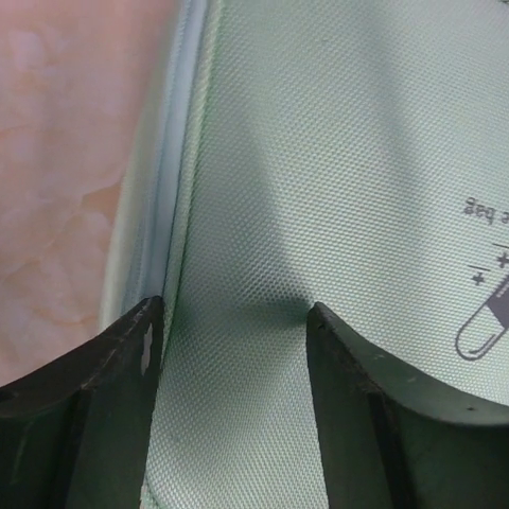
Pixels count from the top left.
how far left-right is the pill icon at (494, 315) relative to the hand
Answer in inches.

right: 4.1 inches

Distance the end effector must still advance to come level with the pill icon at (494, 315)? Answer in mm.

16 millimetres

